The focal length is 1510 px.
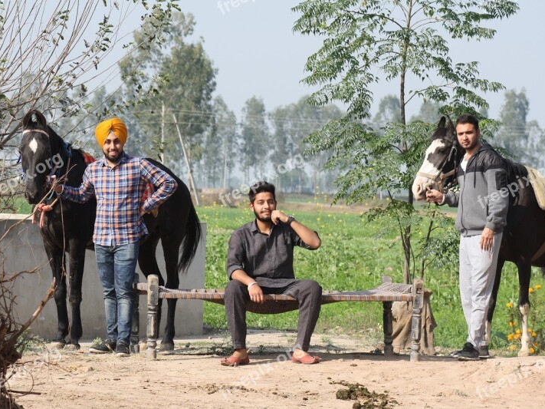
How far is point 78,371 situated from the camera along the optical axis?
1160cm

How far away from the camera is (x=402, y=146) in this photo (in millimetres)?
18412

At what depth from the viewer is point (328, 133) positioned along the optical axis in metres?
18.2

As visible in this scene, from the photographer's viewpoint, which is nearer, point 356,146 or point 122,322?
point 122,322

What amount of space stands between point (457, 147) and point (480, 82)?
424 cm

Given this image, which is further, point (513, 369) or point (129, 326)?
point (129, 326)

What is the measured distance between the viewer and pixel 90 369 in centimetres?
1172

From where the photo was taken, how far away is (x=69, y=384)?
10350 mm

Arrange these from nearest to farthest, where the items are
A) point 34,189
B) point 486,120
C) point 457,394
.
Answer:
point 457,394
point 34,189
point 486,120

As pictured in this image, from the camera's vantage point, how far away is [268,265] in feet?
42.3

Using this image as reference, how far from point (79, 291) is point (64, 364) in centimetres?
247

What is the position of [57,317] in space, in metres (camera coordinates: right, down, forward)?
(-2.32, 1.21, 16.29)

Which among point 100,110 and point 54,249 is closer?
point 54,249

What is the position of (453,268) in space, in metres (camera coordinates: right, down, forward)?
(2.19, 0.77, 18.31)

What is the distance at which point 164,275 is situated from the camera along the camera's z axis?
17980 millimetres

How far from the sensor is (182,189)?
53.5ft

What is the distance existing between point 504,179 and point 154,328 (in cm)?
330

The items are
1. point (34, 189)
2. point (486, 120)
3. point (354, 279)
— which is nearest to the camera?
point (34, 189)

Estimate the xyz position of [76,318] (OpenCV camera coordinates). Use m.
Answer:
(-1.90, 1.10, 14.60)

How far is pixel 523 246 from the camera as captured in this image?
14.8 meters

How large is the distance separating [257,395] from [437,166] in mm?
4586

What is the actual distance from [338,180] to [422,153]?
1.11m

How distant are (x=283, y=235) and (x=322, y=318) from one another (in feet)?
27.7
